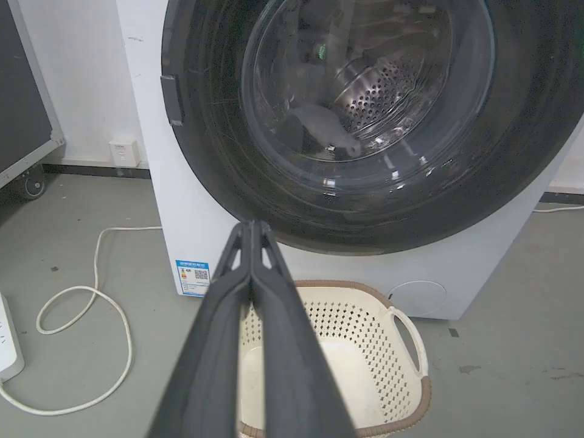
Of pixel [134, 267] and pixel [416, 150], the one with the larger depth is pixel [134, 267].
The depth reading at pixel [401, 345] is 491 mm.
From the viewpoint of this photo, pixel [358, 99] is 433 mm away.
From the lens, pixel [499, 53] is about 342 mm away.
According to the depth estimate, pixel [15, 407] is 464 mm from the camera.
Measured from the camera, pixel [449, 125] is 436 mm away.
